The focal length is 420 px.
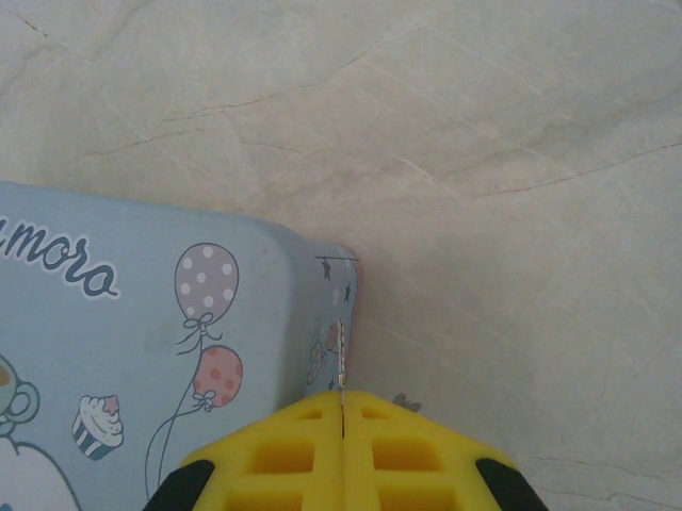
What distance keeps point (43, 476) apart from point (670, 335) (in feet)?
0.585

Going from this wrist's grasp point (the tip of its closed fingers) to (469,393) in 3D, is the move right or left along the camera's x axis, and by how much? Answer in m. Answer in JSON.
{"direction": "right", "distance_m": 0.045}

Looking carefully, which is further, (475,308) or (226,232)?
(475,308)

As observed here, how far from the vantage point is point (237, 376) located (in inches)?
3.35

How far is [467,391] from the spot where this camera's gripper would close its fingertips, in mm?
70

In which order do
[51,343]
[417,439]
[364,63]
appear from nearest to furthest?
[417,439]
[51,343]
[364,63]

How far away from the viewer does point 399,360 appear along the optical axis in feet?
0.499

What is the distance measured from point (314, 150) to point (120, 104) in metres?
0.096

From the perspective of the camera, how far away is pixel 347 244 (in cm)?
15.8

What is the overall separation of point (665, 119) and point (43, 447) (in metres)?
0.197

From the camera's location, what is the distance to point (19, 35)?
0.671 feet

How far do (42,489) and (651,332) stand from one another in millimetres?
175

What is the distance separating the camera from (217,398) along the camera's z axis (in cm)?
8.6

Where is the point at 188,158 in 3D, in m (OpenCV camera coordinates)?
(-0.063, -0.042, 0.177)

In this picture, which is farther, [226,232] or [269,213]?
[269,213]

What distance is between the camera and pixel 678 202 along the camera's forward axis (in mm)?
129

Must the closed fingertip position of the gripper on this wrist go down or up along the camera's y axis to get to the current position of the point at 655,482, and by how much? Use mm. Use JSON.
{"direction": "down", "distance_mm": 36}

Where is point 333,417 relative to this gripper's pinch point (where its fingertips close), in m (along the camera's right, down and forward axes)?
(-0.002, -0.005, -0.015)

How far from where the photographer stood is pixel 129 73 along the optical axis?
186 mm

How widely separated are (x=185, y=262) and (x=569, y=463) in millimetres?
136

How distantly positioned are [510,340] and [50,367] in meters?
0.134

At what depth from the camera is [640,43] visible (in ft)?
0.436

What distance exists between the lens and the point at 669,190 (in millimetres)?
130

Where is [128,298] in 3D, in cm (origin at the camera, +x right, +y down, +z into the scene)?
(-4.6, 0.9, 9.2)

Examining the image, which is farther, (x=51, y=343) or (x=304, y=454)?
(x=51, y=343)

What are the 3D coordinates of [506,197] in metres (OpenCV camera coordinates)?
(0.058, -0.020, 0.143)

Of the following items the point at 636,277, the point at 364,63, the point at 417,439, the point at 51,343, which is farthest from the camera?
the point at 364,63
